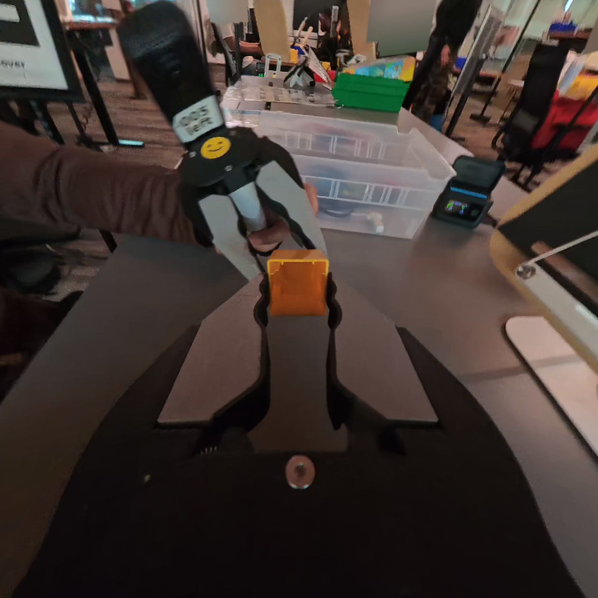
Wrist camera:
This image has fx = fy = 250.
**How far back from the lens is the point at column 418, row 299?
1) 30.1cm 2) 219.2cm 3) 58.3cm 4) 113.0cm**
1

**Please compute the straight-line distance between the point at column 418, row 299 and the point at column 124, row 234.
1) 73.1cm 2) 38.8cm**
2

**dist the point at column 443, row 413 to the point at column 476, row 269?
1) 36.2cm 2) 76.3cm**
1

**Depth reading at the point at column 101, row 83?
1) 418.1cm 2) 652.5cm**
1

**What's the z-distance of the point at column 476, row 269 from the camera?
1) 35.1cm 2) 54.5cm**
1

